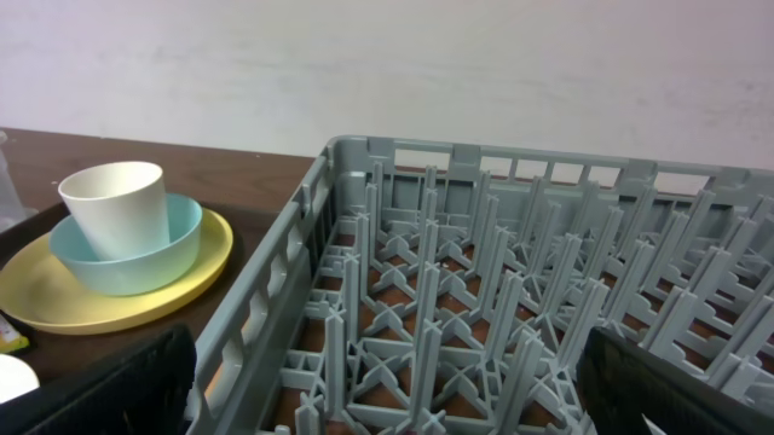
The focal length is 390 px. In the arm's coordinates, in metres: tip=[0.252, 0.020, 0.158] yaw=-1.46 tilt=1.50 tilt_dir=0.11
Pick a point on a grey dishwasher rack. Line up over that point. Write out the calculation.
Grey dishwasher rack: pixel (485, 301)
Where the gripper would land: below the image
Offset right in the image ≈ 0.085 m
Offset up in the image ≈ 0.187 m
Image right, in the arm's axes = (cos(yaw), sin(yaw)) = (cos(-1.46), sin(-1.46)) = (0.111, -0.994)
Image up, in the arm's axes = (-sin(yaw), cos(yaw)) = (0.994, 0.111)
Move = offset right * image right + offset up * image up = 0.085 * (0.111, -0.994) + 0.187 * (0.994, 0.111) = (0.195, -0.064) m
Target = tip + move = (0.252, 0.020) + (0.195, -0.064) = (0.447, -0.044) m
Length of the move = sqrt(0.195^2 + (-0.064)^2) = 0.205 m
Lined up before the move (within 0.02 m)? 0.205 >= 0.02, so no
